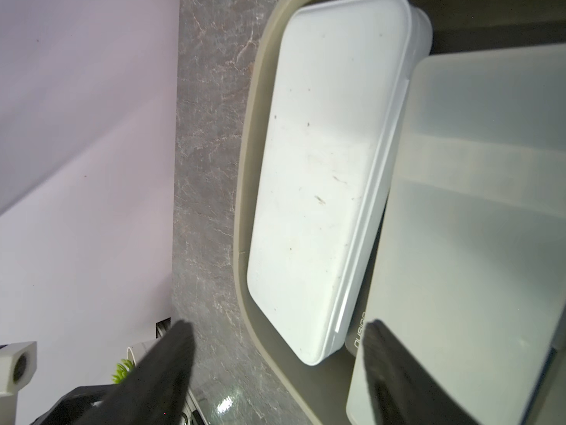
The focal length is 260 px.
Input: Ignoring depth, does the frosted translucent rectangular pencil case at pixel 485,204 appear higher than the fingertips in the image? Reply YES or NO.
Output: YES.
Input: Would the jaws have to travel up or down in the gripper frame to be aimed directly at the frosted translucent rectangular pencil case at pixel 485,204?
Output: Up.
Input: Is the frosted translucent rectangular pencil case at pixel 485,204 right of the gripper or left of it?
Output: Right.
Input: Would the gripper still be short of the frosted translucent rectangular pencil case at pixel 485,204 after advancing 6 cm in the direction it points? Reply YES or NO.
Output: NO.
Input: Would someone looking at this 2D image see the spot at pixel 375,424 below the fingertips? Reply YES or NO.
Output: YES.
